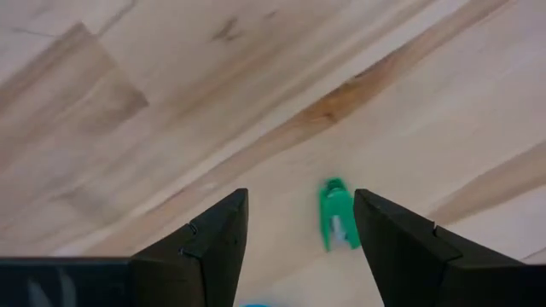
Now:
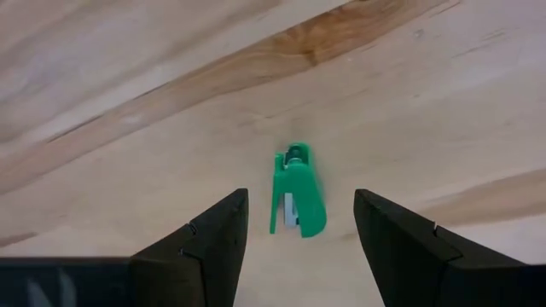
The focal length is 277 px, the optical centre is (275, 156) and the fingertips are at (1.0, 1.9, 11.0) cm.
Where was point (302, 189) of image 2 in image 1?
[344, 210]
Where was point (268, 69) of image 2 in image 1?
[302, 132]
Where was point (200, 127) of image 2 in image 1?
[260, 181]
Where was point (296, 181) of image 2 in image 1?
[338, 205]
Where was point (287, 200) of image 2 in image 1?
[336, 221]
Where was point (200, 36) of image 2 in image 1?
[254, 120]
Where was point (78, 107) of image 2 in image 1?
[170, 184]
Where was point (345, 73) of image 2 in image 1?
[359, 122]
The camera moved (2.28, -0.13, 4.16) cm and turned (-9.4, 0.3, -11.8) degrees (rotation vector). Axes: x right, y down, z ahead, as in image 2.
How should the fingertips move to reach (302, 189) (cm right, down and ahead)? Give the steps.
Match in image 1: (344, 210)
Lens distortion: small
Corrected for the turn = (344, 210) rotated by (9.4, -0.3, 11.8) degrees = (333, 177)
Disparity in x = 333 − 302 = 31 px
Pixels from centre = 333 − 275 = 58 px
Depth = (focal length × move right − pixels from centre × move ahead) / disparity = (277 × 2.28 − 58 × 4.16) / 31 = (631.56 − 241.28) / 31 = 390.28 / 31 = 12.6 cm
Right of the camera = (x − centre x) × depth / focal length = (302 − 275) × 12.6 / 277 = 1.2 cm
Down from the camera = (y − centre y) × depth / focal length = (189 − 156) × 12.6 / 277 = 1.5 cm
Offset = (right, down, depth) − fingertips = (1.2, 1.5, 12.6) − (1.0, 1.9, 11.0) = (0.2, -0.4, 1.6) cm
Would the fingertips close on that exact spot? no
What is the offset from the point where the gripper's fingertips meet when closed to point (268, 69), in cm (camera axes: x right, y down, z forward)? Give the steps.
Match in image 1: (302, 132)
Lens distortion: small
Corrected for the turn = (302, 132) rotated by (9.4, -0.3, 11.8) degrees = (310, 92)
Disparity in x = 310 − 268 = 42 px
Pixels from centre = 310 − 275 = 35 px
Depth = (focal length × move right − pixels from centre × move ahead) / disparity = (277 × 2.28 − 35 × 4.16) / 42 = (631.56 − 145.6) / 42 = 485.96 / 42 = 11.6 cm
Right of the camera = (x − centre x) × depth / focal length = (268 − 275) × 11.6 / 277 = -0.3 cm
Down from the camera = (y − centre y) × depth / focal length = (69 − 156) × 11.6 / 277 = -3.6 cm
Offset = (right, down, depth) − fingertips = (-0.3, -3.6, 11.6) − (1.0, 1.9, 11.0) = (-1.3, -5.5, 0.6) cm
Would the fingertips close on that exact spot? no
